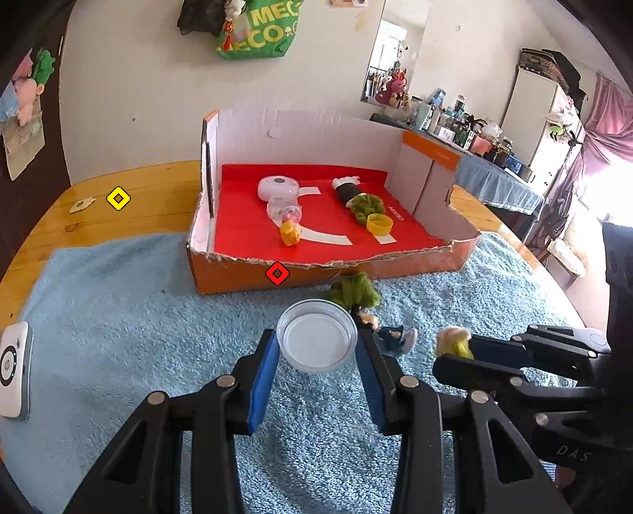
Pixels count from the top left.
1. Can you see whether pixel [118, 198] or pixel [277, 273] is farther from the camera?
Pixel [118, 198]
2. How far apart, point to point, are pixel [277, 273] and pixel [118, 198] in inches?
Around 12.6 inches
